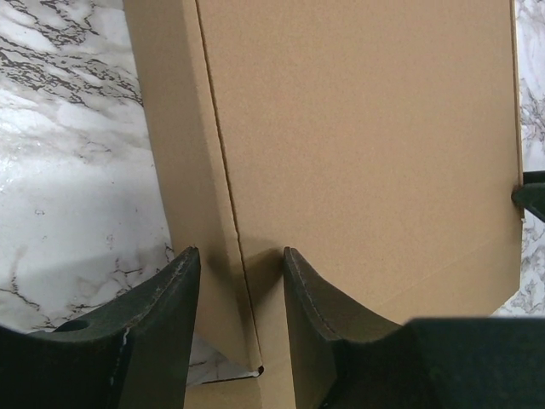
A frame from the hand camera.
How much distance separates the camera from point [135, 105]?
Around 0.173 metres

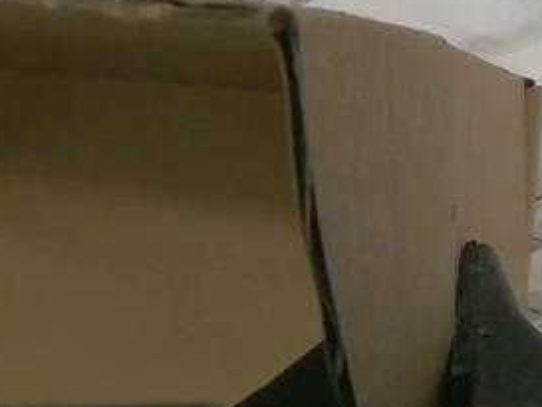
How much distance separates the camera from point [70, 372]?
Around 0.386 metres

